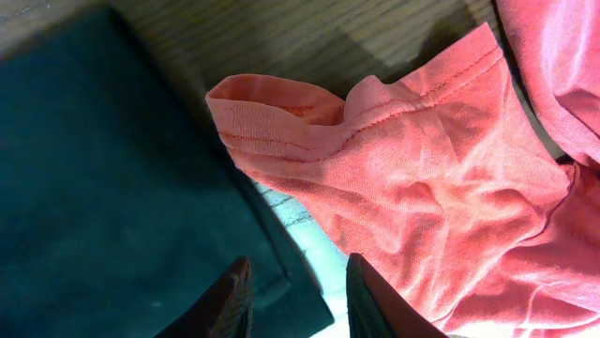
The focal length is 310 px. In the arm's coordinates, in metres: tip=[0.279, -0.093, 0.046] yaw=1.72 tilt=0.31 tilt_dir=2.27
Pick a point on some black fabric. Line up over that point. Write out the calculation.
Black fabric: at (134, 212)
Where the gripper would land: (266, 207)
Offset right in the image ≈ -0.059 m
Offset up in the image ≈ 0.003 m
Image right, in the arm's axes = (cos(yaw), sin(yaw)) = (cos(1.72), sin(1.72)) = (-0.149, 0.989)
Image up, in the arm's axes = (-sin(yaw), cos(yaw)) = (-0.989, -0.149)
Move = offset right × image right + offset up × image up = -0.059 × (-0.149, 0.989) + 0.003 × (-0.989, -0.149) = (0.006, -0.059) m
Goal = tip + move = (0.279, -0.093) + (0.006, -0.059) = (0.285, -0.152) m
Length of the move = √(0.006² + (-0.059)²) = 0.059 m
Lined up to begin with (within 0.02 m)? 0.059 ≥ 0.02, so no
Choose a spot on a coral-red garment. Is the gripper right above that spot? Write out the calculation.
Coral-red garment: at (422, 173)
Where the gripper would land: (266, 207)
Offset right in the image ≈ 0.062 m
Offset up in the image ≈ 0.022 m
Image right, in the arm's axes = (cos(yaw), sin(yaw)) = (cos(1.72), sin(1.72)) = (-0.149, 0.989)
Image up, in the arm's axes = (-sin(yaw), cos(yaw)) = (-0.989, -0.149)
Move = offset right × image right + offset up × image up = 0.062 × (-0.149, 0.989) + 0.022 × (-0.989, -0.149) = (-0.031, 0.058) m
Goal = tip + move = (0.279, -0.093) + (-0.031, 0.058) = (0.248, -0.035) m
Length of the move = √((-0.031)² + 0.058²) = 0.066 m
Lined up (within 0.02 m)? 0.066 ≥ 0.02, so no
